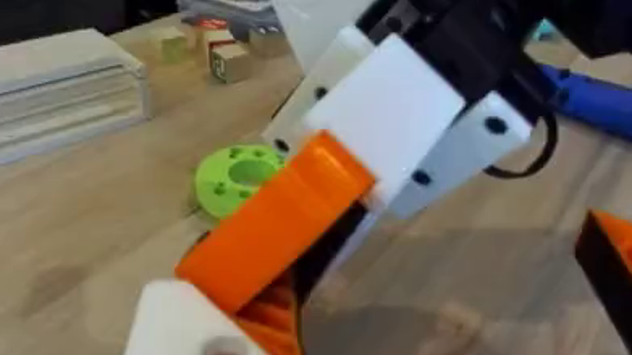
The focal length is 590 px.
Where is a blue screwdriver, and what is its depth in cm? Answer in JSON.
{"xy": [621, 110], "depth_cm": 55.9}
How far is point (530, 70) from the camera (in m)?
0.187
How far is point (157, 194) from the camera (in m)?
0.464
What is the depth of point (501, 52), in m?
0.183
